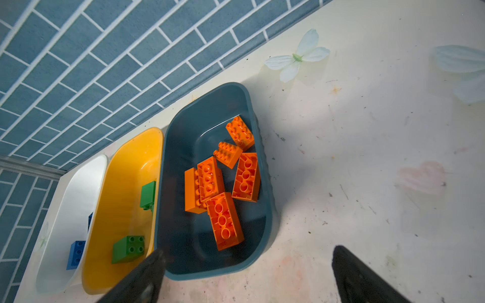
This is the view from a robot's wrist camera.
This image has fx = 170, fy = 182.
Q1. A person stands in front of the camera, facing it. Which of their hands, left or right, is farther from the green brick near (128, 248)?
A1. Left

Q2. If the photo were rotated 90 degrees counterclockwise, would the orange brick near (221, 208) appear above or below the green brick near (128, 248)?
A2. Above

